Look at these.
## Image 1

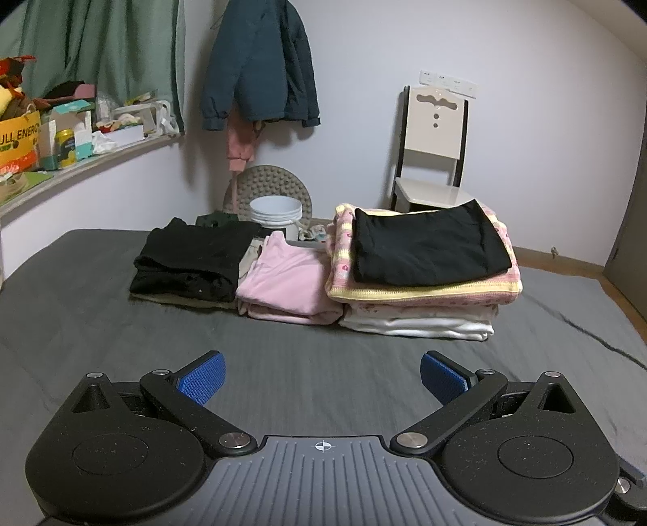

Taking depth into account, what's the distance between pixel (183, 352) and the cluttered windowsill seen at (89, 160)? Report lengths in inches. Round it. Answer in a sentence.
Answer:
Taking depth into account, pixel (183, 352) and the cluttered windowsill seen at (89, 160) are 27 inches apart.
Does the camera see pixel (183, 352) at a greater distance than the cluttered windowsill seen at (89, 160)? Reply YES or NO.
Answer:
NO
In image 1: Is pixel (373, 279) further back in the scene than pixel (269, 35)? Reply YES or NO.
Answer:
NO
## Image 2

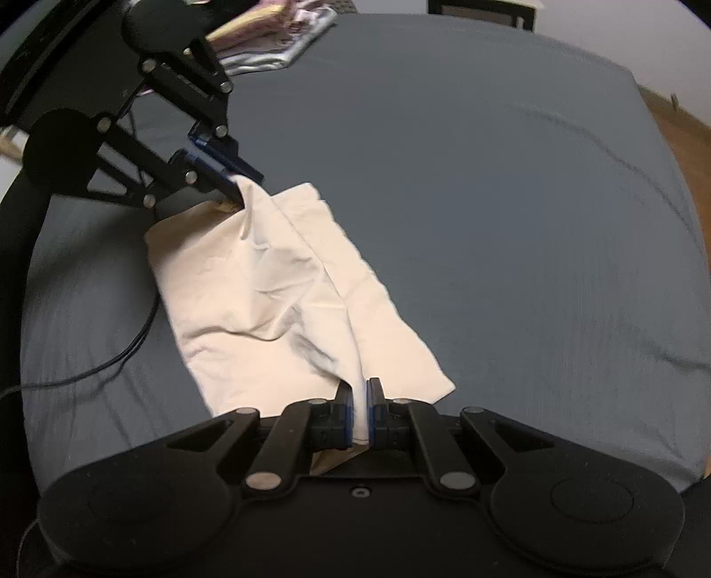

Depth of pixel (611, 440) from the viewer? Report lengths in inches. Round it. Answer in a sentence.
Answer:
From where the picture was taken, pixel (611, 440) is about 5 inches away.
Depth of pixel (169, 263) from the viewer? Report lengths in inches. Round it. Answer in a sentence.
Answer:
The photo places pixel (169, 263) at a depth of 7 inches.
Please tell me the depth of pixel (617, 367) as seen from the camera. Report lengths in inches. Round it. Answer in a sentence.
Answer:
Along the camera's viewing axis, pixel (617, 367) is 6 inches out.
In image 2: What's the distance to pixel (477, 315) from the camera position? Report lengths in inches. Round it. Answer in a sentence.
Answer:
Pixel (477, 315) appears at a camera distance of 7 inches.
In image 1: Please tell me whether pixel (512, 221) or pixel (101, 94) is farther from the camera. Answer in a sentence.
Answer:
Of pixel (512, 221) and pixel (101, 94), the more remote from the camera is pixel (512, 221).
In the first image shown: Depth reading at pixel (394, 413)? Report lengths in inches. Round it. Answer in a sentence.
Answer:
Seen from the camera, pixel (394, 413) lies at a depth of 11 inches.
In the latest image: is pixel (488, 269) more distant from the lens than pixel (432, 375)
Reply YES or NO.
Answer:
YES
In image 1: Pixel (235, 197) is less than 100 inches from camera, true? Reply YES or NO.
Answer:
YES
